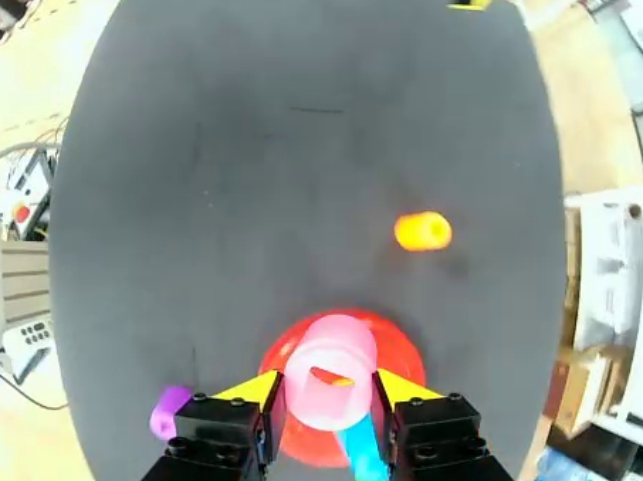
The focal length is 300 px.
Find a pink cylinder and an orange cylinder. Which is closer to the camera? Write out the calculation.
Pink cylinder: at (337, 345), depth ≈ 12.6 cm
Orange cylinder: at (422, 231), depth ≈ 25.1 cm
Compare the depths: 12.6 < 25.1
Closer: pink cylinder
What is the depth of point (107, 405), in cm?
24.1
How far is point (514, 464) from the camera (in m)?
0.35
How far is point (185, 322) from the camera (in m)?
0.26
